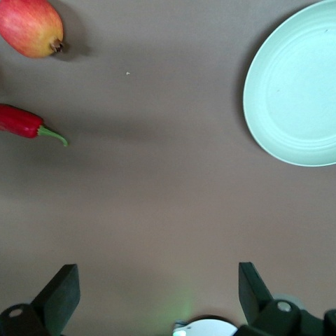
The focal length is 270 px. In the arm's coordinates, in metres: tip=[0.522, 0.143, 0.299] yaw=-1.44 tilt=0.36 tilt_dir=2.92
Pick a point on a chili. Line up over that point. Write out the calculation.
Chili: at (3, 119)
Going straight down, the gripper lands at: (192, 124)
Error right in the image ~ -0.296 m
Error up in the image ~ 0.012 m
Image right, in the arm's axes = (cos(yaw), sin(yaw)) = (cos(-1.44), sin(-1.44)) = (0.130, -0.991)
Image up, in the arm's axes = (-sin(yaw), cos(yaw)) = (0.991, 0.130)
Move = error right * image right + error up * image up = -0.296 * (0.130, -0.991) + 0.012 * (0.991, 0.130) = (-0.027, 0.295) m
Goal = tip + move = (0.522, 0.143) + (-0.027, 0.295) = (0.495, 0.438) m
Length of the move = sqrt((-0.027)**2 + 0.295**2) = 0.296 m
Already lined up (within 0.02 m)? 0.296 >= 0.02, so no
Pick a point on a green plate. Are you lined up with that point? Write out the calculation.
Green plate: at (325, 80)
Going straight down, the gripper lands at: (192, 124)
Error right in the image ~ 0.186 m
Error up in the image ~ 0.069 m
Image right, in the arm's axes = (cos(yaw), sin(yaw)) = (cos(-1.44), sin(-1.44)) = (0.130, -0.991)
Image up, in the arm's axes = (-sin(yaw), cos(yaw)) = (0.991, 0.130)
Move = error right * image right + error up * image up = 0.186 * (0.130, -0.991) + 0.069 * (0.991, 0.130) = (0.093, -0.175) m
Goal = tip + move = (0.522, 0.143) + (0.093, -0.175) = (0.615, -0.032) m
Length of the move = sqrt(0.093**2 + (-0.175)**2) = 0.198 m
Lined up (within 0.02 m)? 0.198 >= 0.02, so no
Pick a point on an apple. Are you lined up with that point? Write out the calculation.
Apple: at (28, 26)
Going straight down, the gripper lands at: (192, 124)
Error right in the image ~ -0.200 m
Error up in the image ~ 0.140 m
Image right, in the arm's axes = (cos(yaw), sin(yaw)) = (cos(-1.44), sin(-1.44)) = (0.130, -0.991)
Image up, in the arm's axes = (-sin(yaw), cos(yaw)) = (0.991, 0.130)
Move = error right * image right + error up * image up = -0.200 * (0.130, -0.991) + 0.140 * (0.991, 0.130) = (0.113, 0.216) m
Goal = tip + move = (0.522, 0.143) + (0.113, 0.216) = (0.635, 0.359) m
Length of the move = sqrt(0.113**2 + 0.216**2) = 0.244 m
Lined up (within 0.02 m)? 0.244 >= 0.02, so no
